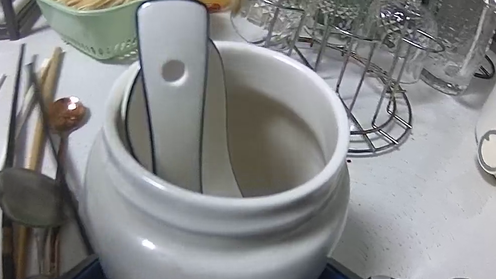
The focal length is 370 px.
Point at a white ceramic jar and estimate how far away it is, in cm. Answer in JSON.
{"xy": [241, 260], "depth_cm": 7.6}
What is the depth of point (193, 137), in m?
0.090
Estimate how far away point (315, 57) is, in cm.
33.1
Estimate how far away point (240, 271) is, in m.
0.076
